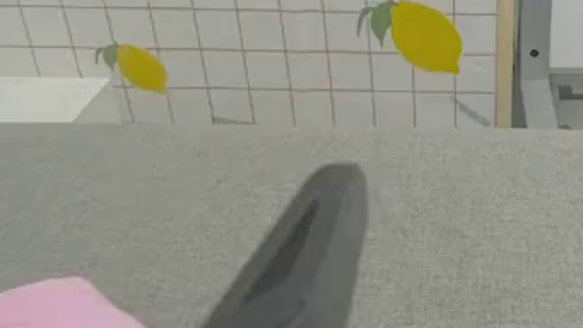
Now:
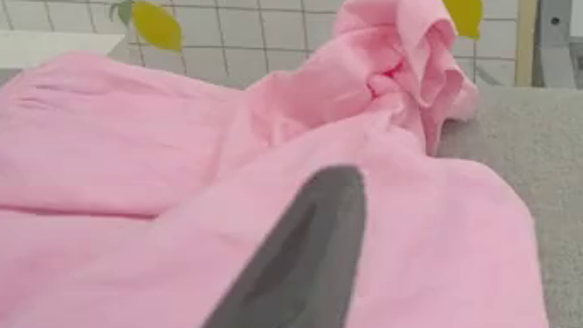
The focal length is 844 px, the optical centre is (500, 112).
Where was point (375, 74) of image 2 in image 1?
moved
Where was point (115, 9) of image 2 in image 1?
[100, 53]
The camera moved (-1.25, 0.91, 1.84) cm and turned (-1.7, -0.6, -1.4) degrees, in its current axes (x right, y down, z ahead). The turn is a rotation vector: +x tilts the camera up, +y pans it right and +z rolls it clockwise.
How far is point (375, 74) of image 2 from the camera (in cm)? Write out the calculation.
Match in image 1: it moved, so can't triangulate
Depth ≈ 34.1 cm
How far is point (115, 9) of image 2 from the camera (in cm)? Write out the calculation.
Match in image 1: (100, 53)
Lens distortion: small
Corrected for the turn = (100, 53) rotated by (1.7, 0.6, 1.4) degrees = (112, 18)
Disparity in y = 18 - 9 = 9 px, too small to triangulate
Depth ≈ 96.4 cm
